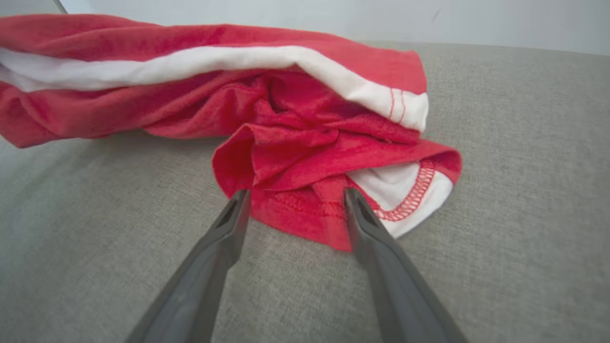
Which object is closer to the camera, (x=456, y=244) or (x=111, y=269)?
(x=456, y=244)

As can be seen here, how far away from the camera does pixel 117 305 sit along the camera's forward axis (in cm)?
10.0

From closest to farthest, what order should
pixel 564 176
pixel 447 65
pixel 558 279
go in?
pixel 558 279, pixel 564 176, pixel 447 65

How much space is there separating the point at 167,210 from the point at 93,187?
75 mm

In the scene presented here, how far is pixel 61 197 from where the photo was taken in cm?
15.6

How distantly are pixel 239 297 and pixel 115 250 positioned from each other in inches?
3.11

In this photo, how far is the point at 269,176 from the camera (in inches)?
4.66

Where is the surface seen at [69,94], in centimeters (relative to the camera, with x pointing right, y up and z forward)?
(-15.0, 6.0, 14.0)

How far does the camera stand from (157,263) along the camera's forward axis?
110 millimetres

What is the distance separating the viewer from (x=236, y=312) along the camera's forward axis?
0.089 m

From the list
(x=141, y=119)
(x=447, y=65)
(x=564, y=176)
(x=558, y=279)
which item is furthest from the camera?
(x=447, y=65)

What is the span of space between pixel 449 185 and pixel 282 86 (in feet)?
0.304

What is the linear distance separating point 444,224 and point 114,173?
0.204 meters

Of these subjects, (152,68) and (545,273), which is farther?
(152,68)

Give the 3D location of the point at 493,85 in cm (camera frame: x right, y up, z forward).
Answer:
(12.8, 7.2, 15.8)

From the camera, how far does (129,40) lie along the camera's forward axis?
12.9 cm

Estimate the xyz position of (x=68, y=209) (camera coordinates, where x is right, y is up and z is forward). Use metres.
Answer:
(-0.156, -0.013, 0.146)

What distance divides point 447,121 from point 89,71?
21.1 cm

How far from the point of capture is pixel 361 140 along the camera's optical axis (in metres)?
0.119

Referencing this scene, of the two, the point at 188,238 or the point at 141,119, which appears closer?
the point at 188,238

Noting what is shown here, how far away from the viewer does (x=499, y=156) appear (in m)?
0.114

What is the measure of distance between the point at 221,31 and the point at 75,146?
176 mm

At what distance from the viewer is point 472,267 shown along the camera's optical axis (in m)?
0.084
